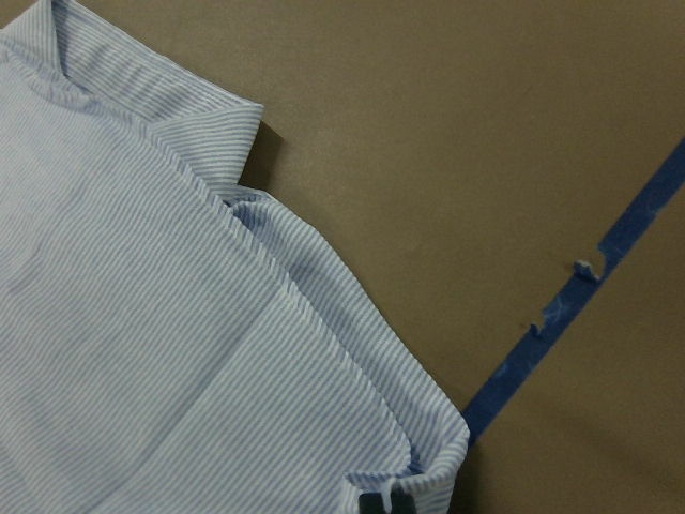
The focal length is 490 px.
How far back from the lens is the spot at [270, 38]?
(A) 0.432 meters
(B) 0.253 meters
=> B
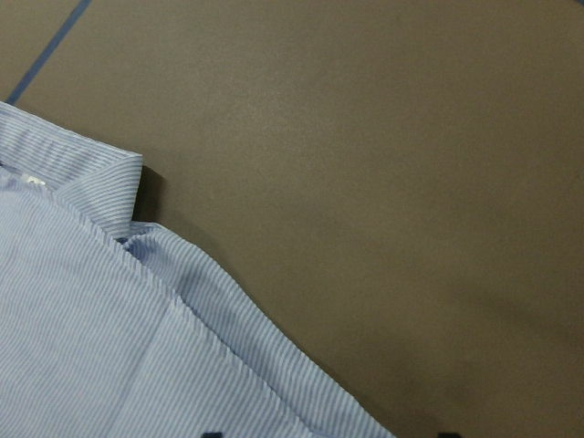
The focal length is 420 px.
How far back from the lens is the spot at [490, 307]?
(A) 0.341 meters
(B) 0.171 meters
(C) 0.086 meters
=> B
